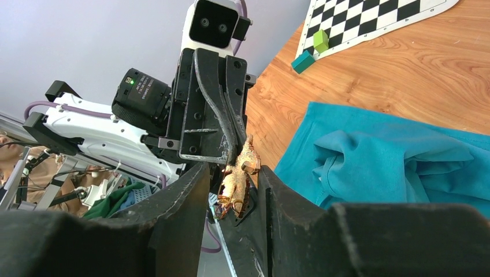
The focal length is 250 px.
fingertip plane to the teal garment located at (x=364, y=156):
2.7 inches.
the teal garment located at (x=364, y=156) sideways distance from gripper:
5.2 inches to the right.
